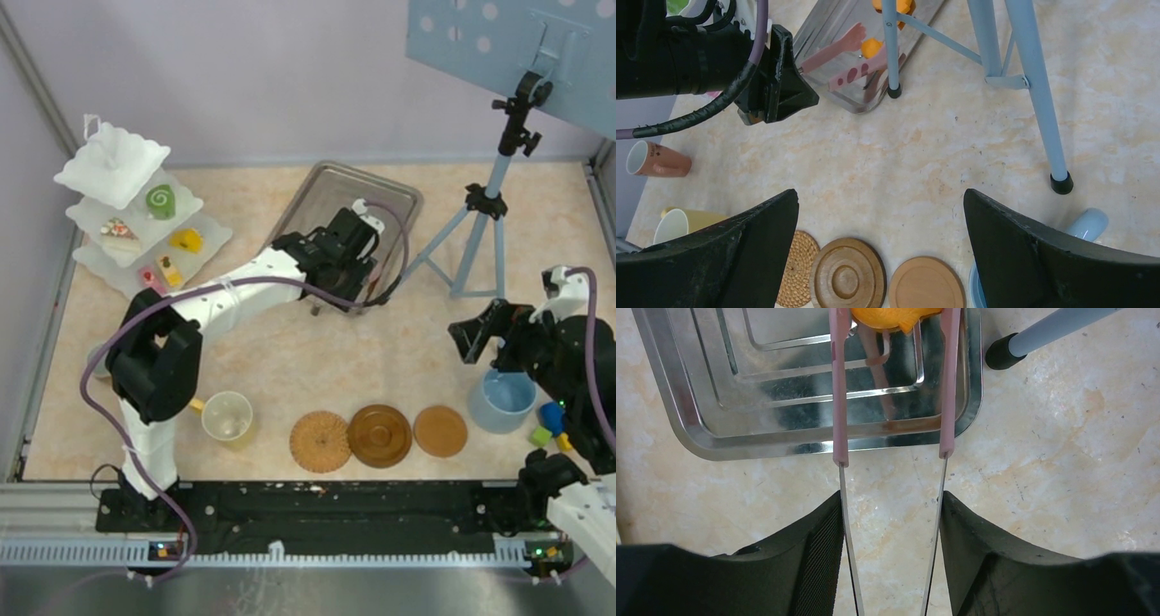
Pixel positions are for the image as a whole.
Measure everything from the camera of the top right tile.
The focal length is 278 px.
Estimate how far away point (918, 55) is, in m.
0.416
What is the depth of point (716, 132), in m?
0.589
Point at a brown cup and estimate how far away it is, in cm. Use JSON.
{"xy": [658, 160], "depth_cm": 53.4}
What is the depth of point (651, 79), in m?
0.214
